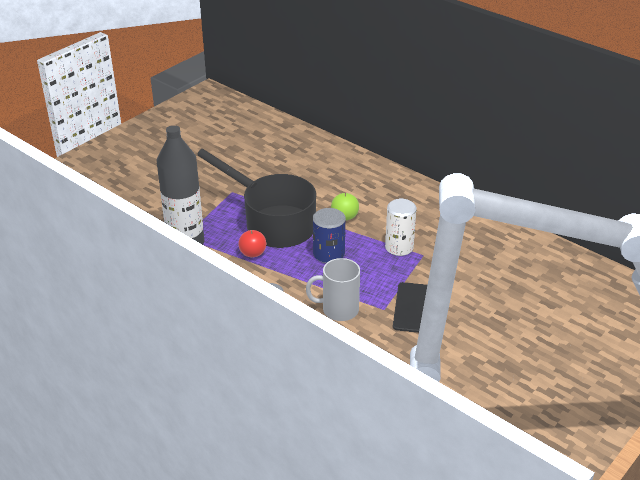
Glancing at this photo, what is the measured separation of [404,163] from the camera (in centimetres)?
249.3

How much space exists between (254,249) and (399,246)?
0.332 m

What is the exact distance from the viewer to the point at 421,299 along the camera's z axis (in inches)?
81.82

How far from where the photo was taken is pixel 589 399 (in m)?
1.863

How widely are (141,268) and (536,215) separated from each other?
0.630 metres

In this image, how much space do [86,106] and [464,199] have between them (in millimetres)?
2462

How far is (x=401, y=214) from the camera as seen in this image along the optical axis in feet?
6.996

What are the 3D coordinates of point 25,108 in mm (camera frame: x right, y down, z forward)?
(-1376, -615, 4452)

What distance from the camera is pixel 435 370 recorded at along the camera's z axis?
1.727 m

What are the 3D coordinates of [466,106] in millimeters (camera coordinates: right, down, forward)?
(348, -317, 2261)

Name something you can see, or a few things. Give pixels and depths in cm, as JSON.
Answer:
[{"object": "mug", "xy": [338, 289], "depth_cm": 198.3}, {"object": "can", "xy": [400, 227], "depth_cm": 215.2}]

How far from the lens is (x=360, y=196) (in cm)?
239.3

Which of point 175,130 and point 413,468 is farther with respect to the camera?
point 175,130

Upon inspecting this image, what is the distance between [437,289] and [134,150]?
1.215 metres

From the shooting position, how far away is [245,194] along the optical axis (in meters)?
2.239

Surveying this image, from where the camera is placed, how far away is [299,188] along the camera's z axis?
2.310 meters

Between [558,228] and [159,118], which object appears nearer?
[558,228]

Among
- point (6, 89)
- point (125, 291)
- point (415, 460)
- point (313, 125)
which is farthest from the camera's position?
point (6, 89)
